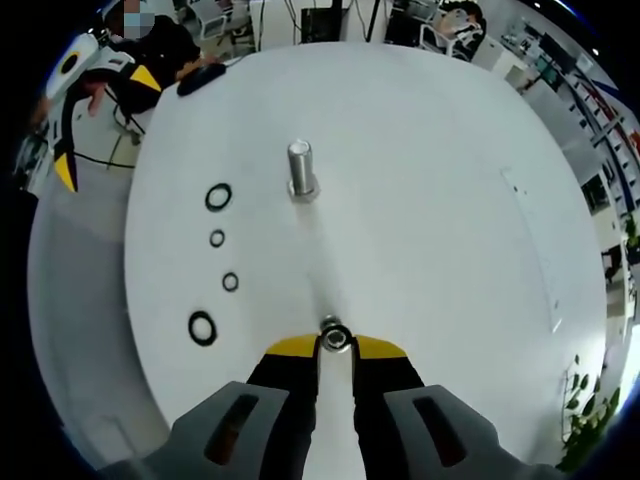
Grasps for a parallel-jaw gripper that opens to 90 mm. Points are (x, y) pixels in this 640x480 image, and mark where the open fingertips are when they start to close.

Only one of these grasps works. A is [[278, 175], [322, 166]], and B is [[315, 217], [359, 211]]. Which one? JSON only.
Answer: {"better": "A", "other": "misses"}

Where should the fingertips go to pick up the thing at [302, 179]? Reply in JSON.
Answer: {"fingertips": [[282, 172], [320, 170]]}

